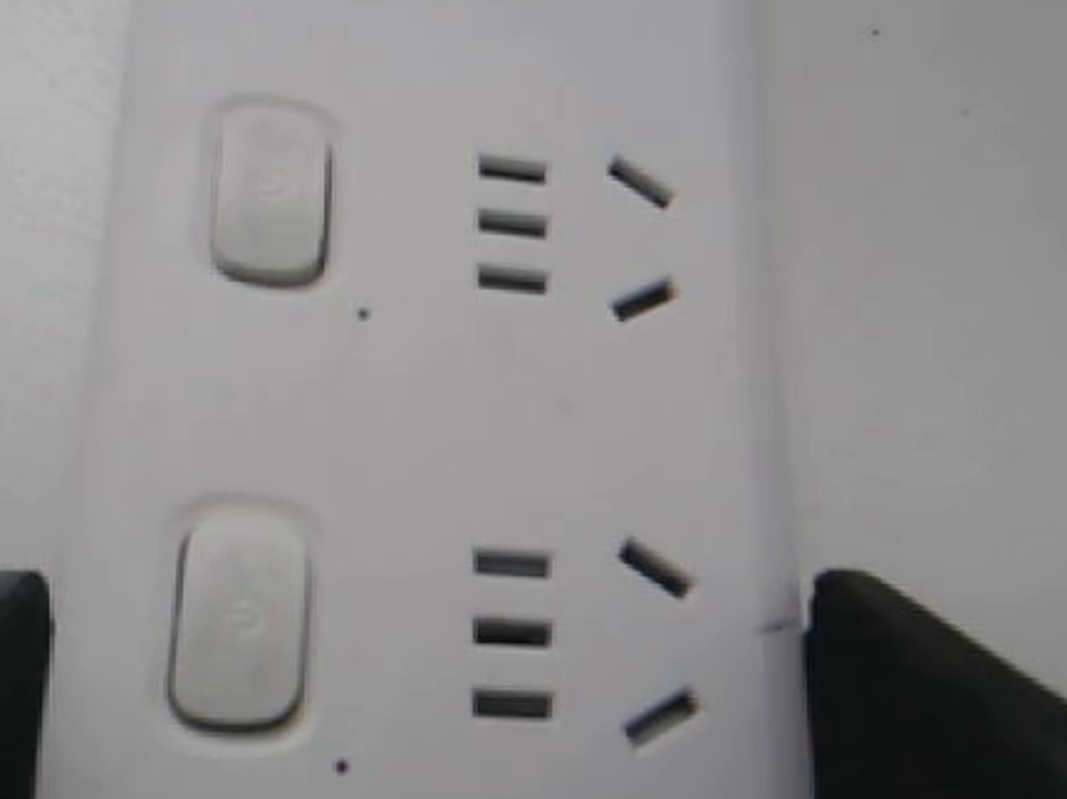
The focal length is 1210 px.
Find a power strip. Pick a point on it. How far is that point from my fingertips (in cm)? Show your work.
Where the fingertips would meet: at (438, 709), depth ≈ 12.0 cm
Power strip: at (427, 419), depth ≈ 11.7 cm
Ahead = object depth - fingertip depth = 11.7 - 12.0 = -0.3 cm
Right of the fingertips ≈ -0.1 cm
Down from the fingertips ≈ -2.9 cm
Straight-line distance = √(ahead² + right² + down²) = √((-0.3)² + (-0.1)² + (-2.9)²) = 2.9 cm
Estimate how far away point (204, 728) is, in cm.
10.5
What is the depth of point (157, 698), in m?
0.10
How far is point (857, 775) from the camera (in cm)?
10.9
